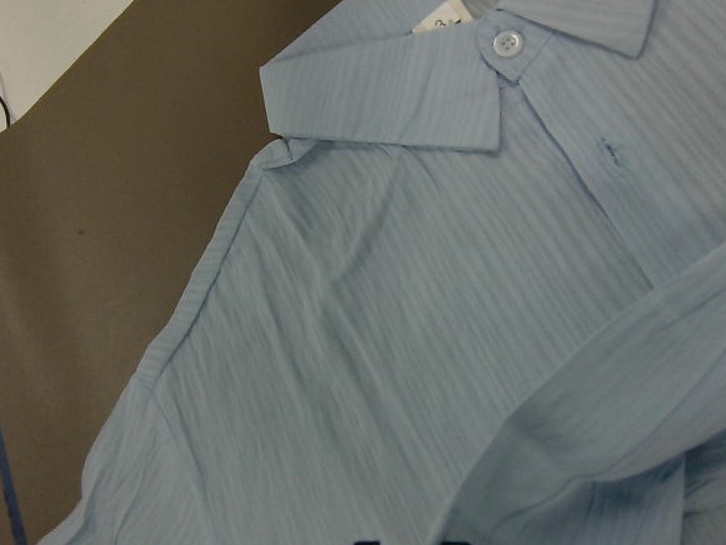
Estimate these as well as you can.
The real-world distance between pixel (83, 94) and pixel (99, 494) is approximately twenty-five centimetres.
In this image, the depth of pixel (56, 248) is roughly thirty-seven centimetres.
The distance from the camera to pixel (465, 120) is twenty-five centimetres.
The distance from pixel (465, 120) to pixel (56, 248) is twenty-eight centimetres.
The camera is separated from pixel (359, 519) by twenty-five centimetres.
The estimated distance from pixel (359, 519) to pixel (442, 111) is eighteen centimetres.
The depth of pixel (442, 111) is twenty-six centimetres.
